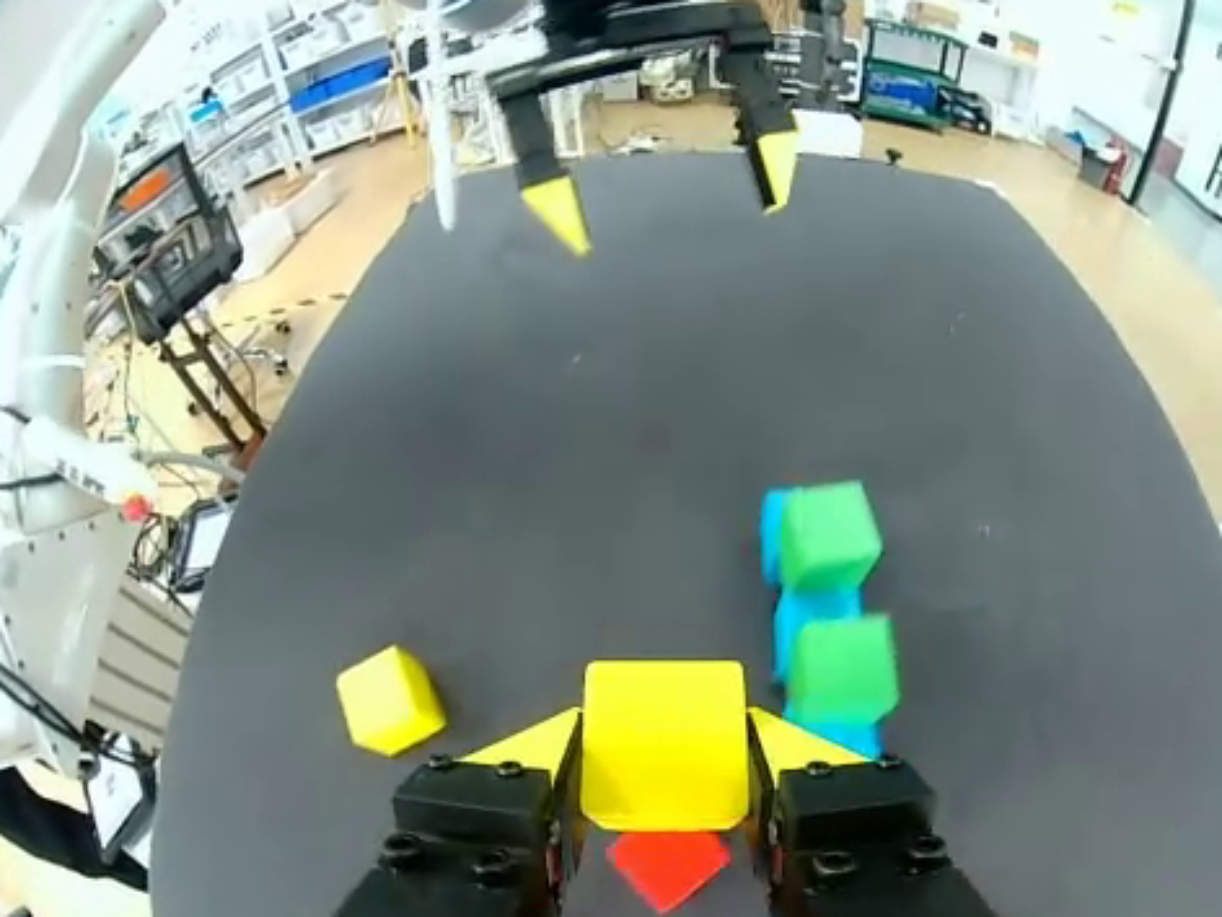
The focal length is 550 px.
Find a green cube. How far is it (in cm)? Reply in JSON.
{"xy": [832, 537], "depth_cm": 18.6}
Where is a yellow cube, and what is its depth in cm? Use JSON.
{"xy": [664, 724], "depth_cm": 9.7}
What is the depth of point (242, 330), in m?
1.67
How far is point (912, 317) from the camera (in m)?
0.34
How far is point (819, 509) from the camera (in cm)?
19.2
